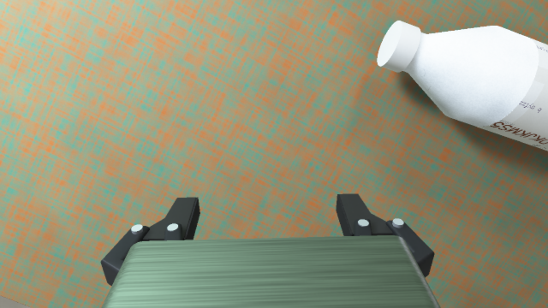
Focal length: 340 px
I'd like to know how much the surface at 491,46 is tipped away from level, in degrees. 36
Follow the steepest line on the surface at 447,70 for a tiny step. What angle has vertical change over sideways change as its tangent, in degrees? 34
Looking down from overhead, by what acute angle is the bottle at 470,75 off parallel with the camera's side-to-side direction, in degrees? 18
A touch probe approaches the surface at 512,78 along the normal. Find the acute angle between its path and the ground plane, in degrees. 86
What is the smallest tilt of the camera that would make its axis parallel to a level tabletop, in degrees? 78
